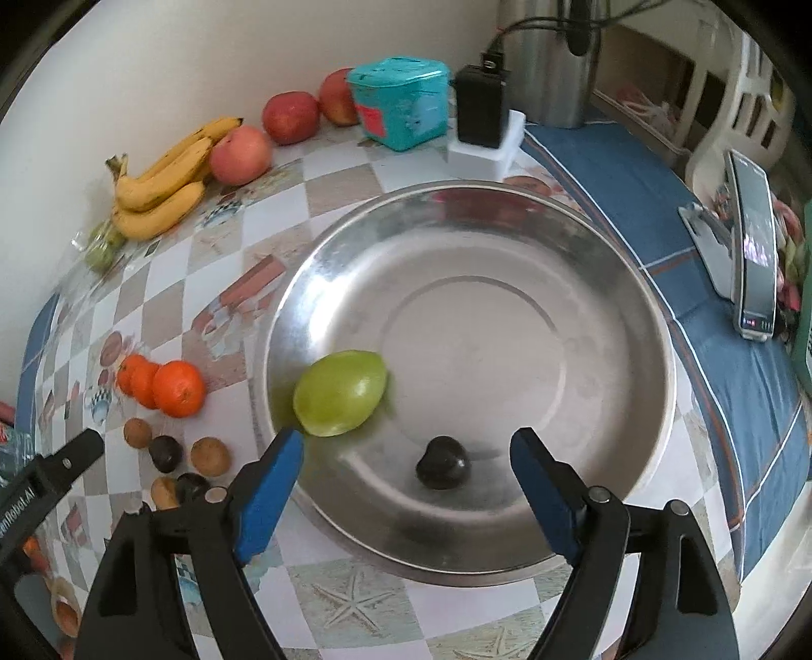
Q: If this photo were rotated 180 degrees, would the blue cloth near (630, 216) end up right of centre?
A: no
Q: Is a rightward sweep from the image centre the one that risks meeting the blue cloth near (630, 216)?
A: yes
